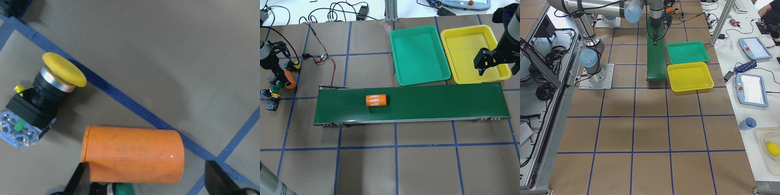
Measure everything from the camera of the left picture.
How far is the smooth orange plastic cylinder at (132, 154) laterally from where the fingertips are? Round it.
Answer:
left 1cm
